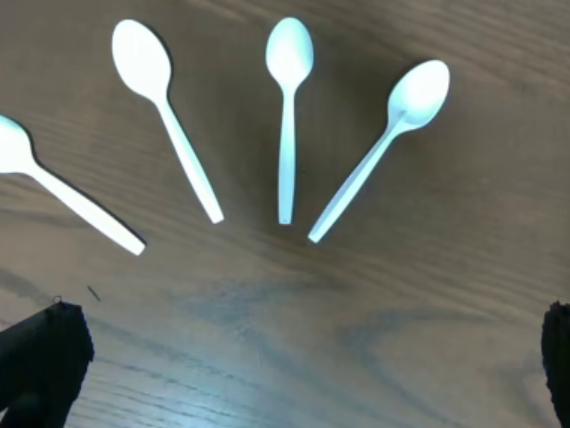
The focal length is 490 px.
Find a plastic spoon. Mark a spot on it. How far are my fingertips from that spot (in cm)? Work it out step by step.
Where the fingertips would meet: pixel (305, 331), depth: about 9.5 cm
Plastic spoon: pixel (141, 57), depth: about 36.4 cm
Ahead = object depth - fingertip depth = 36.4 - 9.5 = 26.9 cm
Right of the fingertips: about -12.5 cm
Down from the fingertips: about -10.9 cm
Total distance = sqrt(ahead^2 + right^2 + down^2) = sqrt(26.9^2 + (-12.5)^2 + (-10.9)^2) = 31.6 cm
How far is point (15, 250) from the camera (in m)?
0.33
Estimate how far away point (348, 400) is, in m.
0.32
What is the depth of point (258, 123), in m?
0.37
